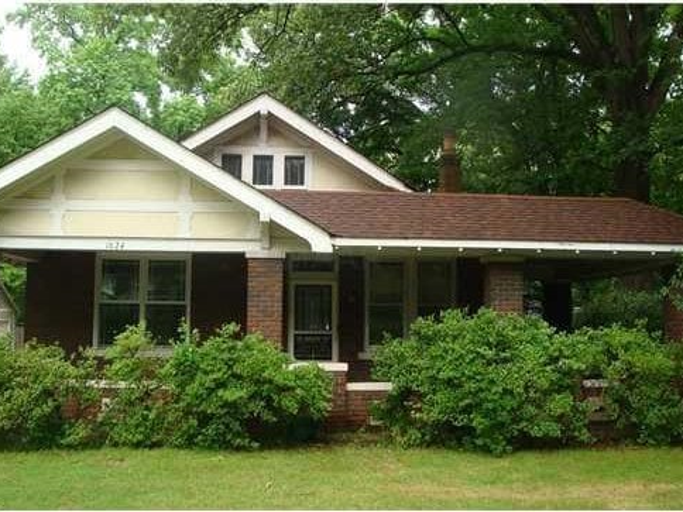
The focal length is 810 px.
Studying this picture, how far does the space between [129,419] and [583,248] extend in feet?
25.3

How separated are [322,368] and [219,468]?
261cm

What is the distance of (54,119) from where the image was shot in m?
33.6

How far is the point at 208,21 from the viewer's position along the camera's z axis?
21.6m

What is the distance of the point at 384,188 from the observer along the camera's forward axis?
17.3 meters

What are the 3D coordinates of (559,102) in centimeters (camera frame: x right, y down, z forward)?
(640, -452, 2380)

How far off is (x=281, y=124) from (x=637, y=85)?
36.9 ft

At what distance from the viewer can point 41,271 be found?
15221 mm

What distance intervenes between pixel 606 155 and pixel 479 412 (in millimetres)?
13183

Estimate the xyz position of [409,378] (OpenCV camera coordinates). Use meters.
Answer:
(0.98, 1.75, 11.56)

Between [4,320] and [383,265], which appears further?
[4,320]

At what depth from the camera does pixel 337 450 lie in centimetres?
1100

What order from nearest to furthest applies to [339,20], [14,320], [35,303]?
1. [35,303]
2. [339,20]
3. [14,320]

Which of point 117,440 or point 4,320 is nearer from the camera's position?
point 117,440

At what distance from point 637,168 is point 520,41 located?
5124 millimetres

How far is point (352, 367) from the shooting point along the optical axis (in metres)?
15.7

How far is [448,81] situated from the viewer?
25121mm

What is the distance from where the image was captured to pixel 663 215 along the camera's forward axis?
50.1 feet

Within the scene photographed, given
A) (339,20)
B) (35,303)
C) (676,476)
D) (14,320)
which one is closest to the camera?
(676,476)

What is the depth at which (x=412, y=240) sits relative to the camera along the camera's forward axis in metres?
13.1

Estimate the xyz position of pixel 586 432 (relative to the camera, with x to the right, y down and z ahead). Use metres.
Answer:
(3.42, 2.47, 11.35)

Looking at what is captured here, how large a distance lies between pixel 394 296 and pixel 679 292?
531 cm

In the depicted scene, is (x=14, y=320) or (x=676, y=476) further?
(x=14, y=320)
